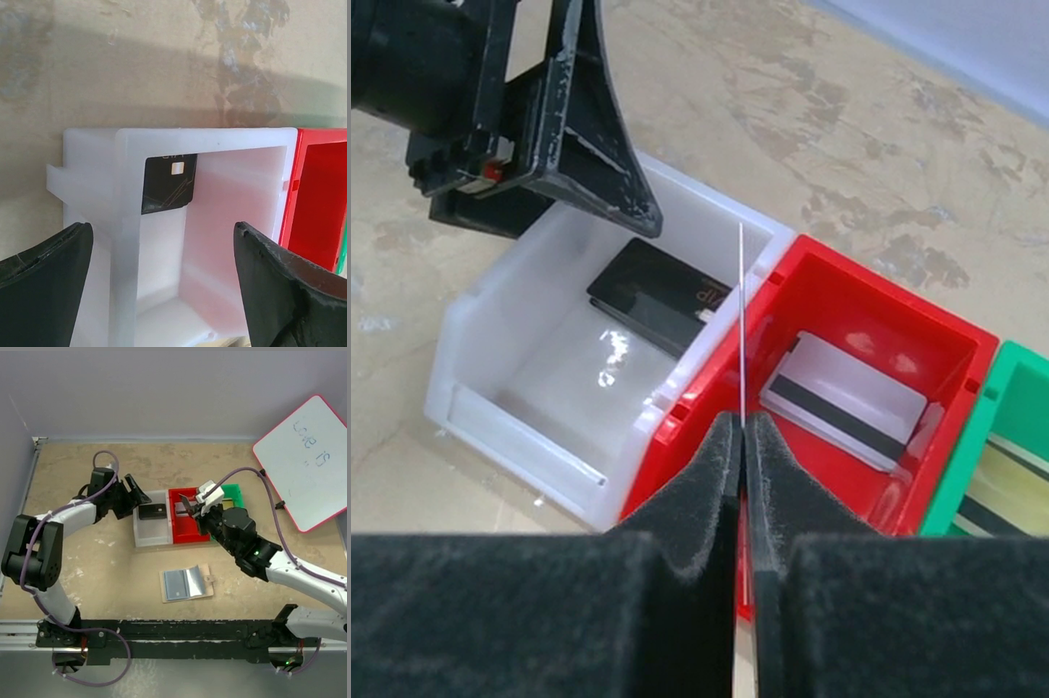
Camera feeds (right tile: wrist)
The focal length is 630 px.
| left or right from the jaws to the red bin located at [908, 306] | right |
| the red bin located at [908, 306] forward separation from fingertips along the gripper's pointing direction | 143 millimeters |
